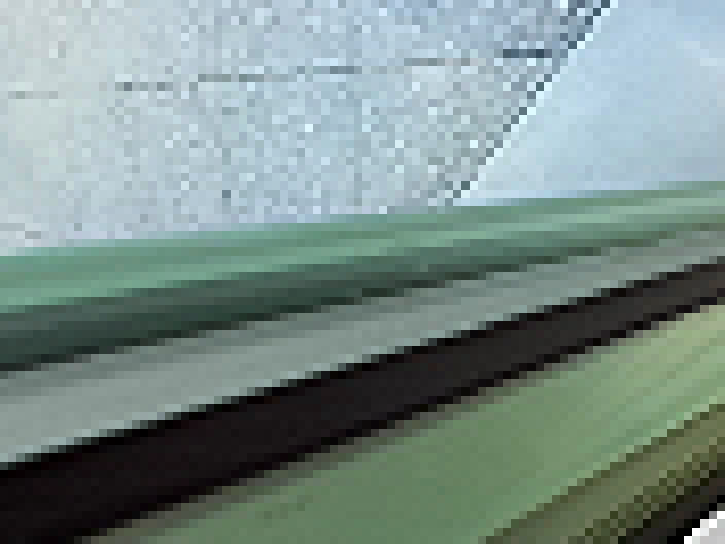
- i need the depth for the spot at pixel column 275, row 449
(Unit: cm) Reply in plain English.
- About 16.2 cm from the camera.
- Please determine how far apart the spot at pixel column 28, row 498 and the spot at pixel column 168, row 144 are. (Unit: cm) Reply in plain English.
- About 162.8 cm apart.
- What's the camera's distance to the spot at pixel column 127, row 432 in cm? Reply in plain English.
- The spot at pixel column 127, row 432 sits about 15.2 cm away.
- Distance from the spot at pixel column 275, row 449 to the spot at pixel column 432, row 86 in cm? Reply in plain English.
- Straight line: 111.6 cm.
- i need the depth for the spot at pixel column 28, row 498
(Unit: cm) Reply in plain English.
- About 13.9 cm.
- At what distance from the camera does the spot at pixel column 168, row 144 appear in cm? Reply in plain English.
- Looks like 169.9 cm.
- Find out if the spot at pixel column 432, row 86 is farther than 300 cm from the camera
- no
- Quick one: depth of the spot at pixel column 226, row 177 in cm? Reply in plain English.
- Estimated at 160.0 cm.
